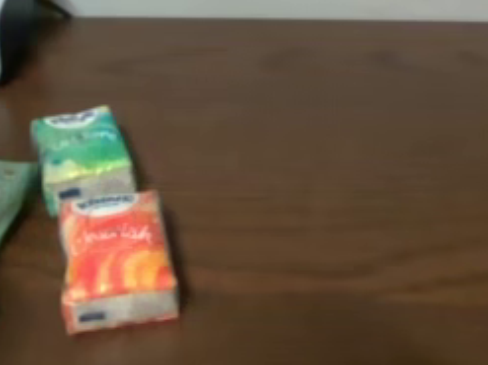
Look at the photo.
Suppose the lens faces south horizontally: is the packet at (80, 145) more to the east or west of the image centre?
east

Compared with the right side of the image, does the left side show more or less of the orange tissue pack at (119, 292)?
more

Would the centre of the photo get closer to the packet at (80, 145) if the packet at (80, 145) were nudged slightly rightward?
yes

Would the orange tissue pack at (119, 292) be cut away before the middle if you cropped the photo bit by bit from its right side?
no

